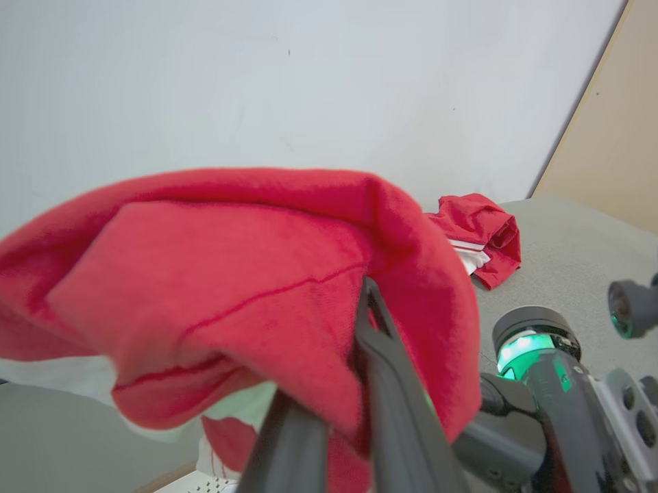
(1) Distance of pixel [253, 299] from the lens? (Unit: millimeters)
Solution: 72 millimeters.
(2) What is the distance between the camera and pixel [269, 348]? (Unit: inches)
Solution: 2.7 inches.
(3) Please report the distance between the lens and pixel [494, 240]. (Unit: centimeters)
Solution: 55.1 centimeters.
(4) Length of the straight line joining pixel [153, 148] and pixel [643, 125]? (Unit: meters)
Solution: 1.559 meters.
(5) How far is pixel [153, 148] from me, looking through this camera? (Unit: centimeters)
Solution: 56.1 centimeters.
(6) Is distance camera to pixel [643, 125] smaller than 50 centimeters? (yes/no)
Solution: No.
